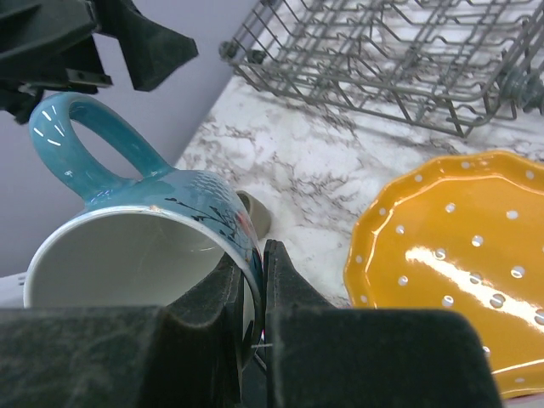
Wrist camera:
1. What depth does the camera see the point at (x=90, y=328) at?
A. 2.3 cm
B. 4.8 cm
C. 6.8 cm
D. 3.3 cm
D. 3.3 cm
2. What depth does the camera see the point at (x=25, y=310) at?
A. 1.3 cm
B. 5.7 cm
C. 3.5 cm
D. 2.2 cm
C. 3.5 cm
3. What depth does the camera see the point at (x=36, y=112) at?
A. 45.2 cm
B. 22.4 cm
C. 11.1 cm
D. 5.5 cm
C. 11.1 cm
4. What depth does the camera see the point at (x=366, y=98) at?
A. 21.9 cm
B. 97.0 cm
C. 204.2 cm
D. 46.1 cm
D. 46.1 cm
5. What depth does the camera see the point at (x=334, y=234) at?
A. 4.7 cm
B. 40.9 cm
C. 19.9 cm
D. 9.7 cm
B. 40.9 cm
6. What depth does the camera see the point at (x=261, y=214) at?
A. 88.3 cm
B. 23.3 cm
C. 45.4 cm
C. 45.4 cm
